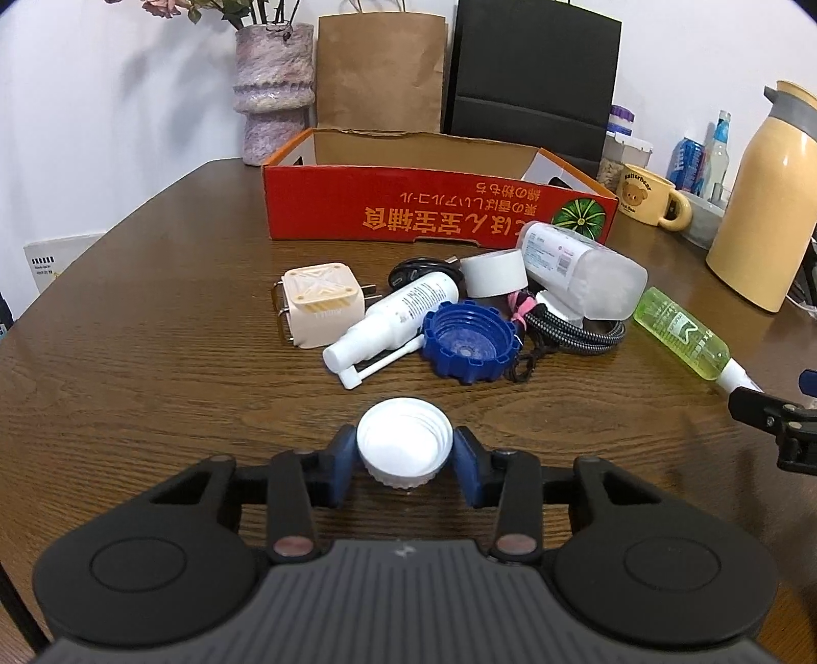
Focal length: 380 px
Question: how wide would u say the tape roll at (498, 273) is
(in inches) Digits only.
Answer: 1.1

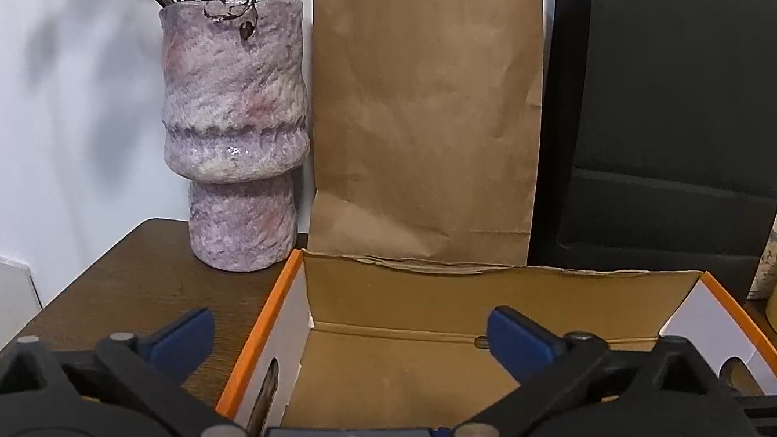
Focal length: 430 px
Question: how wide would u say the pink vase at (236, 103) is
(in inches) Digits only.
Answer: 4.9

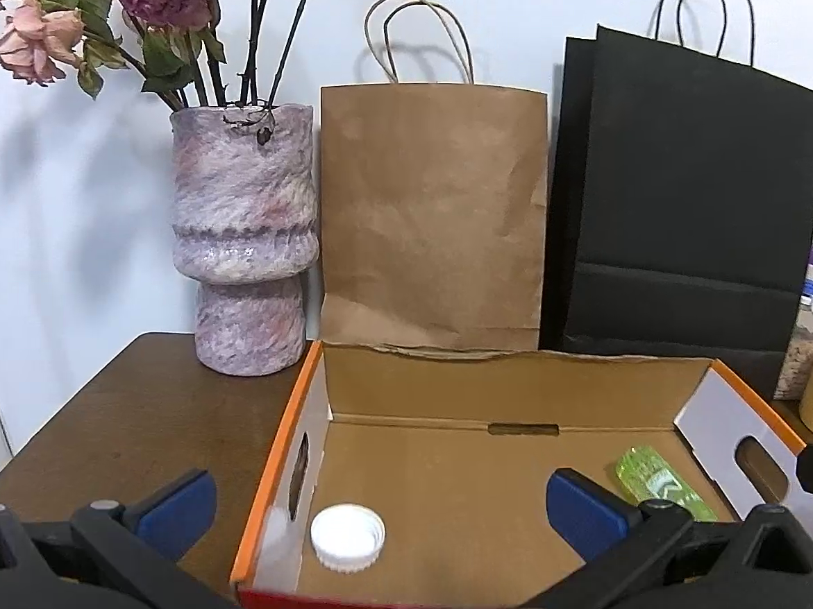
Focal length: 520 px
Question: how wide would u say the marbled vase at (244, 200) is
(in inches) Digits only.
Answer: 4.9

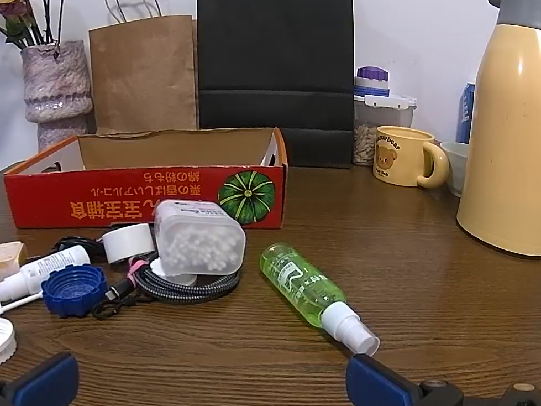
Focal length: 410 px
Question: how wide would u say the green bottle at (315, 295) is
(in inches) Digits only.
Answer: 1.2

